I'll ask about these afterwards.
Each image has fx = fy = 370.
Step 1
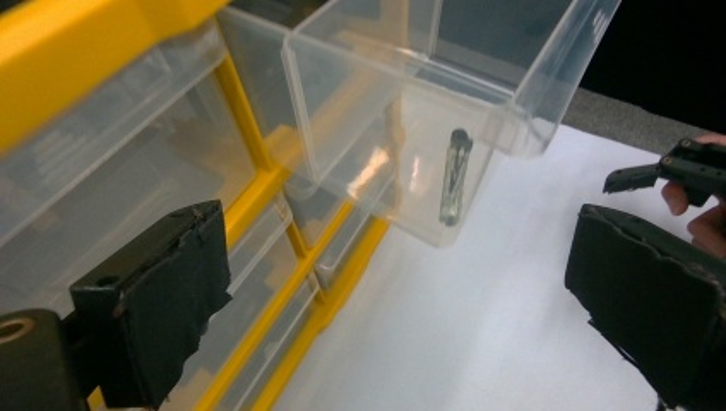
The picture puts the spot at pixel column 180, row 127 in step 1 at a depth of 131 mm.
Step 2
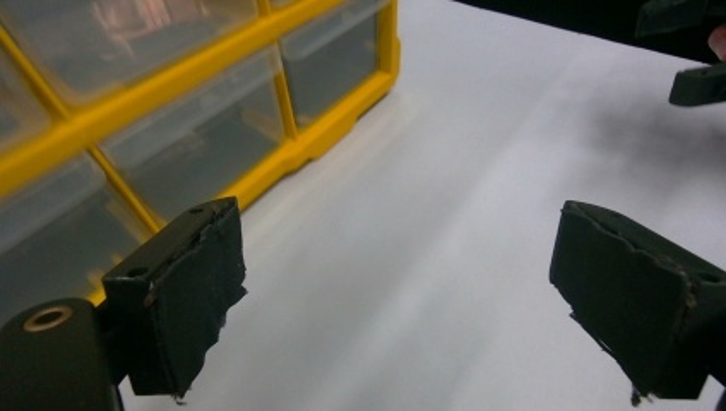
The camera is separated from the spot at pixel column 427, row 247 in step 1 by 394 mm.
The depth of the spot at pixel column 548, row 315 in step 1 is 349 mm.
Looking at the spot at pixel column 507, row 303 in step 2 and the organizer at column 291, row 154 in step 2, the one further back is the organizer at column 291, row 154 in step 2.
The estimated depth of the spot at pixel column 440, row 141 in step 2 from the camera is 328 mm.
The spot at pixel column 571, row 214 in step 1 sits 408 mm from the camera.
